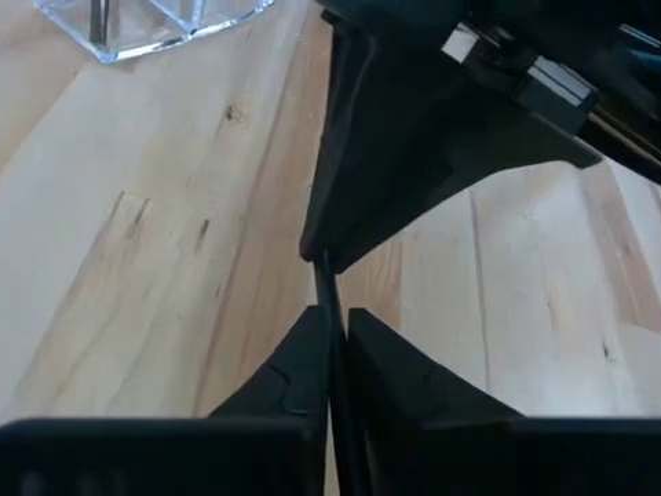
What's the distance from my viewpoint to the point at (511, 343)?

About 22.1 cm.

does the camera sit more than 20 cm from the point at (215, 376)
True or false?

False.

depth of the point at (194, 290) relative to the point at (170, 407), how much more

About 2.6 cm.

